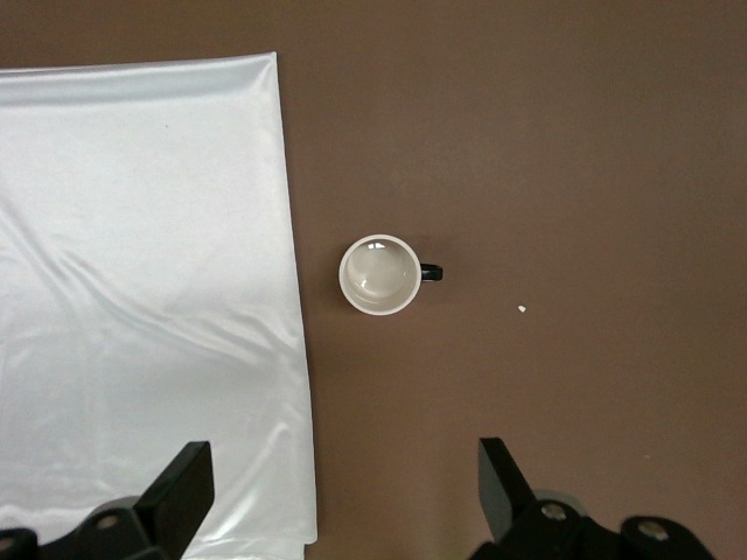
**Question:** What's the left-right, up-down, front-back correction to get the jaws on the mug? Roughly is fine. Say it as you would aloud.
**Answer:** twenty-three millimetres right; nineteen millimetres up; four hundred forty-six millimetres forward

